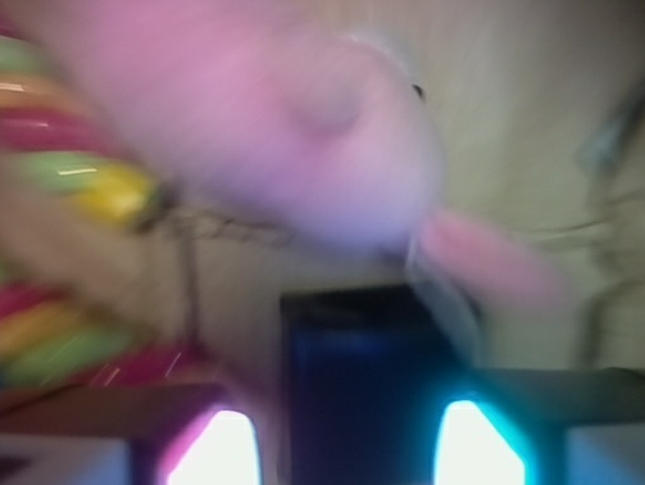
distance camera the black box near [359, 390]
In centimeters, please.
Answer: Roughly 9.1 cm.
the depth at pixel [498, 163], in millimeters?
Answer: 96 mm.
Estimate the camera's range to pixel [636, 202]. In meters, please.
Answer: 0.100 m, roughly.
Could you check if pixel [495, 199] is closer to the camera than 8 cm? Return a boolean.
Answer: false
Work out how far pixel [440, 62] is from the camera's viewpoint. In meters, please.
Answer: Roughly 0.091 m.
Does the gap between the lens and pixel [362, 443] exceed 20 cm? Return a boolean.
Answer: false
